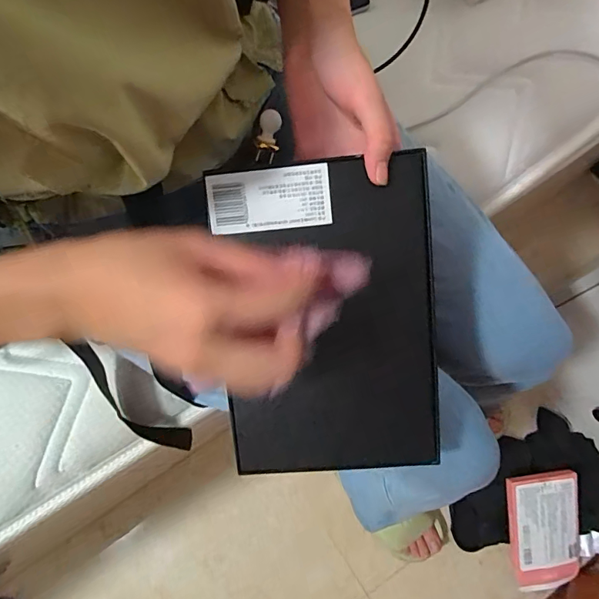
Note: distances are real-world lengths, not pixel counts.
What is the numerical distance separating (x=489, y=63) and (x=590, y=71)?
4.60 inches

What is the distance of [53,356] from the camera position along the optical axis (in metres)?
0.46

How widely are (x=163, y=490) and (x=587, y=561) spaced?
2.579 feet

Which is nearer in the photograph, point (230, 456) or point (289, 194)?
point (289, 194)

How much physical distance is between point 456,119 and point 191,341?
0.46 metres

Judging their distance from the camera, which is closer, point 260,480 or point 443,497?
point 443,497

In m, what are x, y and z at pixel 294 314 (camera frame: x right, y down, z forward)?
(-0.003, 0.008, 0.244)

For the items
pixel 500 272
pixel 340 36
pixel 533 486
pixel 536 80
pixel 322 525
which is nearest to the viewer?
pixel 340 36

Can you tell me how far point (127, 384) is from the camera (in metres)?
0.45

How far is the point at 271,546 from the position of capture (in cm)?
81.4

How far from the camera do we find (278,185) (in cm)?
30.7

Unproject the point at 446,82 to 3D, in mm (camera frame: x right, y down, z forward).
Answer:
(182, -269, 540)

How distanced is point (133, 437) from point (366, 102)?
0.38m

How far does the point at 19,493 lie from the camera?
424mm

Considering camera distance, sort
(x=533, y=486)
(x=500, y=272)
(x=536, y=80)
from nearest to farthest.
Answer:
(x=500, y=272)
(x=536, y=80)
(x=533, y=486)

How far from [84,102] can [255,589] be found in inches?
33.75

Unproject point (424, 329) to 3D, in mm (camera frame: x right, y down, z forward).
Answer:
(91, 22, 317)

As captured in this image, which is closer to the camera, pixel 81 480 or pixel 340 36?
pixel 340 36

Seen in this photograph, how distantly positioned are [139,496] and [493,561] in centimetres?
67.0

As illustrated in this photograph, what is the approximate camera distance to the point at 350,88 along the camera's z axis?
29.0cm

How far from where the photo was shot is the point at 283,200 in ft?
1.01

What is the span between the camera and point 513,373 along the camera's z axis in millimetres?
412

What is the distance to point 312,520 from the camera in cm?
83.3
